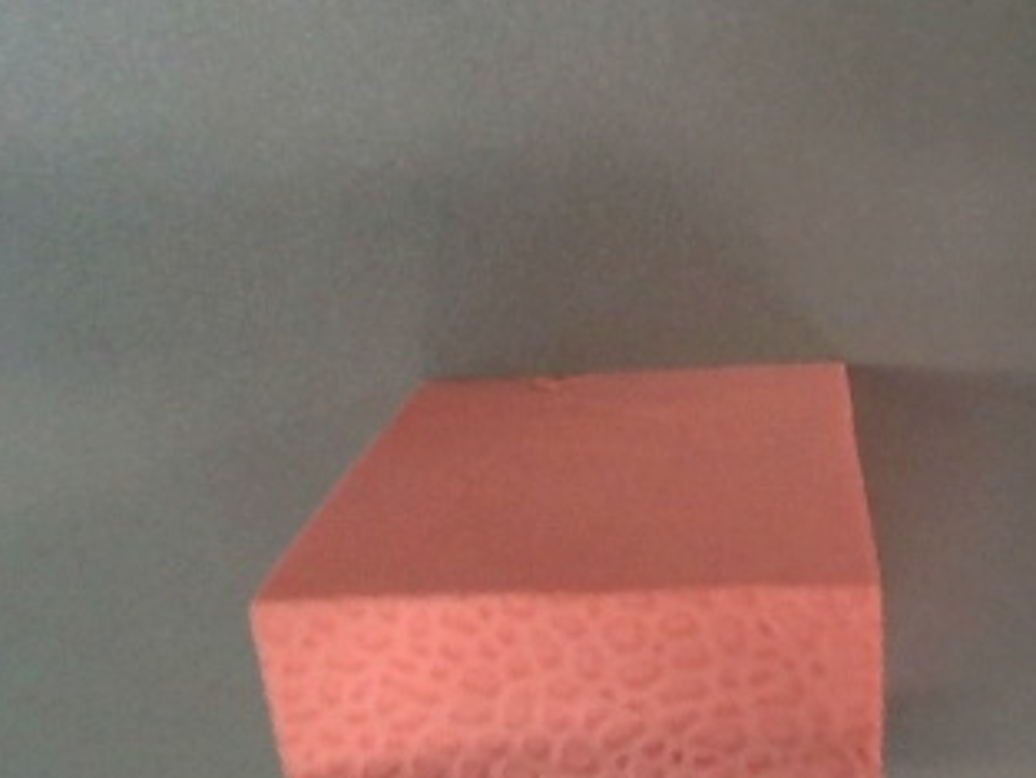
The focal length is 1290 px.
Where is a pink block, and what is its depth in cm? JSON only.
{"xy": [567, 637], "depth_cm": 11.8}
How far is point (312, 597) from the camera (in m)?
0.119
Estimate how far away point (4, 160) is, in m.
0.167
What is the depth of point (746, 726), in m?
0.120
